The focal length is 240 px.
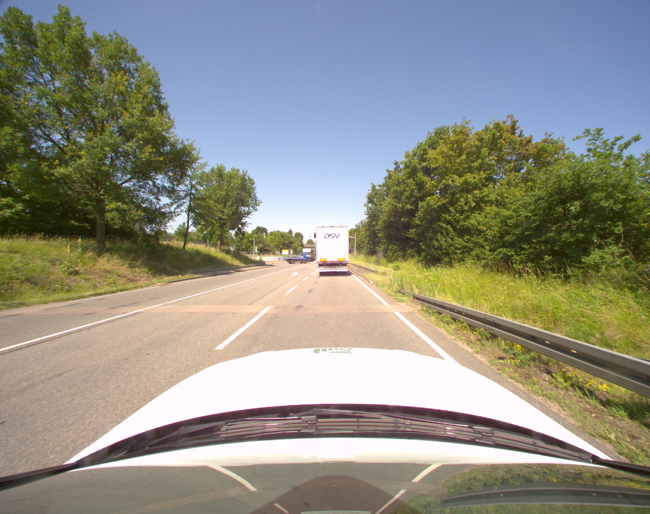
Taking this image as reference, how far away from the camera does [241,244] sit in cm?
7447

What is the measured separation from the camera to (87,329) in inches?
203

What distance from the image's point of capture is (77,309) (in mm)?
7291

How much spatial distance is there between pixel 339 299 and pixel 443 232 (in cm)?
968

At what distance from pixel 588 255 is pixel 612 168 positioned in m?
2.19

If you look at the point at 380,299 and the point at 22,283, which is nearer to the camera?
the point at 380,299

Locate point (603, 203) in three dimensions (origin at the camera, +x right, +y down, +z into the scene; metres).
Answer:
(6.83, -1.29, 6.06)

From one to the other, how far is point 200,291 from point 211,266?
16981mm

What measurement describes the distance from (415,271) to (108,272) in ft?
64.1

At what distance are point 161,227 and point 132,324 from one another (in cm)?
1882

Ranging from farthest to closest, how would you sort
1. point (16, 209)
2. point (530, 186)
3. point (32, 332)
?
point (16, 209)
point (530, 186)
point (32, 332)

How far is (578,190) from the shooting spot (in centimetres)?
731

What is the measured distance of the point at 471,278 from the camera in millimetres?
9397

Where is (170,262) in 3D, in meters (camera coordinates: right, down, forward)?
(-13.93, 0.63, 21.28)

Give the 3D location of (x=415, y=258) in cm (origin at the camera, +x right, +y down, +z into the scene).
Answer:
(717, 25, 2021)

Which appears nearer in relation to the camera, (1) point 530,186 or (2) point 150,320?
(2) point 150,320

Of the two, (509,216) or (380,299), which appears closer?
(380,299)

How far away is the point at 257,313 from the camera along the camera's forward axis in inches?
260

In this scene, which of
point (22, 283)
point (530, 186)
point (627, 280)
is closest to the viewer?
point (627, 280)

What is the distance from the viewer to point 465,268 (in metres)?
11.4

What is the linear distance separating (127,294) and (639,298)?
53.0 ft

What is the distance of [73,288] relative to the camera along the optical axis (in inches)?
476

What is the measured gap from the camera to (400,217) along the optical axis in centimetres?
2511
